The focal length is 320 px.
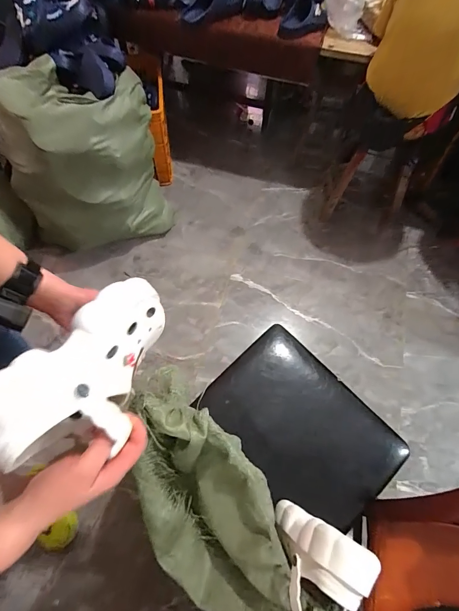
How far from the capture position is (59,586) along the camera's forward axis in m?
1.07

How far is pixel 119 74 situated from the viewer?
49.94 inches

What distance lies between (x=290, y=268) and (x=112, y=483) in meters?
1.39

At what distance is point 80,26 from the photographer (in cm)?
129.0

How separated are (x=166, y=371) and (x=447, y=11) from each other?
1.33 m

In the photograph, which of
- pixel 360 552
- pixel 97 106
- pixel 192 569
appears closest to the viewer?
pixel 360 552

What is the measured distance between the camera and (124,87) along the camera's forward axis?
1270 millimetres

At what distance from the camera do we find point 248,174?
2045mm

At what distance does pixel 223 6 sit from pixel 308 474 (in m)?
1.81

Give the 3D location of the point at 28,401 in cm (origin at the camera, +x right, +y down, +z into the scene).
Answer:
(-19.4, 9.3, 31.4)

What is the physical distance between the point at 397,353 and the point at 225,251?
93.7 cm

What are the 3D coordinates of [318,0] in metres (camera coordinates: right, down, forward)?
(0.372, -1.279, 1.331)

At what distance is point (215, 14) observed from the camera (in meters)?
1.39

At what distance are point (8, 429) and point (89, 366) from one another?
0.291 ft

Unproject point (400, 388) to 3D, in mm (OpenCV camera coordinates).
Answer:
(731, 352, 1361)

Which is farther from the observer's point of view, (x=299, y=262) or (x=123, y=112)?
(x=299, y=262)

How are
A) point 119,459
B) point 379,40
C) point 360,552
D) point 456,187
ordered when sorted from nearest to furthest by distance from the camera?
point 119,459 < point 360,552 < point 379,40 < point 456,187

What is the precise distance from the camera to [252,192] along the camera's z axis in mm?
1830

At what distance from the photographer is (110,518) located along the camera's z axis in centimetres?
114.7

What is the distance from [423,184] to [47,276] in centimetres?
181.7

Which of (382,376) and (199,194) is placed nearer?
(382,376)

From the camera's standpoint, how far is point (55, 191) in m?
1.24

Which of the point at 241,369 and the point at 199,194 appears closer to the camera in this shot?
the point at 241,369
